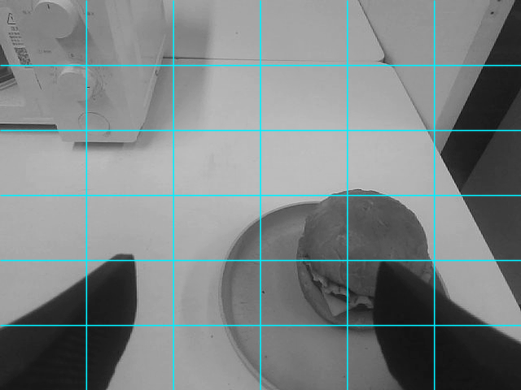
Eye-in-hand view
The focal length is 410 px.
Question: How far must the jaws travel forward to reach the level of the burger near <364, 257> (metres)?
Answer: About 0.169m.

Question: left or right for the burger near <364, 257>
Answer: Right.

